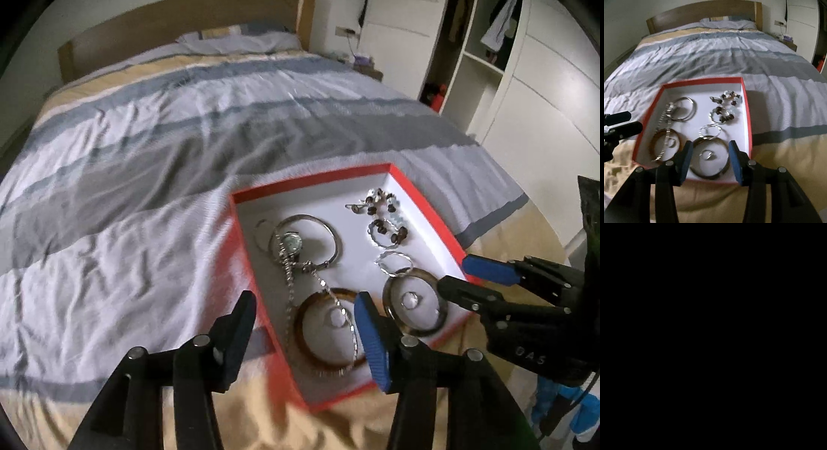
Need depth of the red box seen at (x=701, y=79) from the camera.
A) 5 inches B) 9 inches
B
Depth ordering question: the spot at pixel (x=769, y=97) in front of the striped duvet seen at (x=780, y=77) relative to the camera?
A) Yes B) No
A
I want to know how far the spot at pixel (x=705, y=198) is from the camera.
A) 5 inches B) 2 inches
A
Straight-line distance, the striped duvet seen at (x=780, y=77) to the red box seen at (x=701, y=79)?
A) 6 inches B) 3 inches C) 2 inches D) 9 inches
D
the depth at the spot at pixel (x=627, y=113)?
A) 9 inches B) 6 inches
B
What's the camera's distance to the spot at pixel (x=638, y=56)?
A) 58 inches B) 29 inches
B
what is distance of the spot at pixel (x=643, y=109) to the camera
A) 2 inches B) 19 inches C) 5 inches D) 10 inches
D
